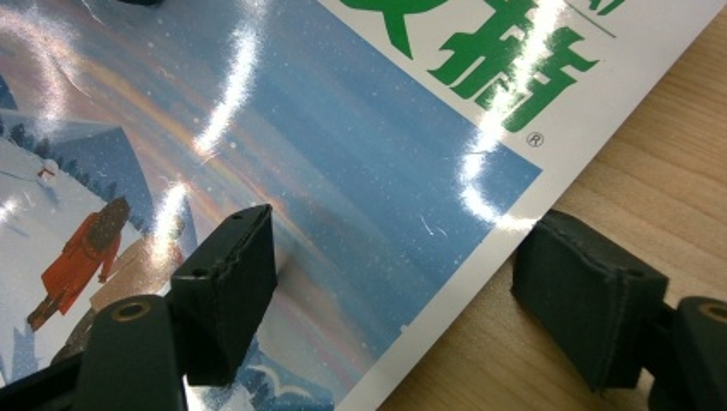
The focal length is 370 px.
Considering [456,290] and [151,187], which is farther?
[151,187]

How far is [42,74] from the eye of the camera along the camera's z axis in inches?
5.81

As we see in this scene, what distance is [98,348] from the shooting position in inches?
2.19

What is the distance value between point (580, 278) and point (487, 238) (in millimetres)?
21

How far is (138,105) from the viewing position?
0.137 meters

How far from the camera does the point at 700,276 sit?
94 millimetres

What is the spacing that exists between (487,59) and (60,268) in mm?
157

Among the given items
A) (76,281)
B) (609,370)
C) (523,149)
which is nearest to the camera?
(609,370)

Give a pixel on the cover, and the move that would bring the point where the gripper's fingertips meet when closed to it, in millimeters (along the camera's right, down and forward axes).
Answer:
(343, 146), offset (-14, -22, -13)

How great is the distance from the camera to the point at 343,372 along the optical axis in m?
0.101

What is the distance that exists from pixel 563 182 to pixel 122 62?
0.159 meters

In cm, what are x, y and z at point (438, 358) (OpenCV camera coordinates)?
(2.1, 4.3, 10.4)

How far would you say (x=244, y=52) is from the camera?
134 millimetres

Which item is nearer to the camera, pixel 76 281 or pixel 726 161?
pixel 726 161

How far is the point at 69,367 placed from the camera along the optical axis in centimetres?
6.0

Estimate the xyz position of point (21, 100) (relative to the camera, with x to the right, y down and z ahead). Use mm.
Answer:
(-134, -41, 146)

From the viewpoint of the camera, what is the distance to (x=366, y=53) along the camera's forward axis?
0.106 meters

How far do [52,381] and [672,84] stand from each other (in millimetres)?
164
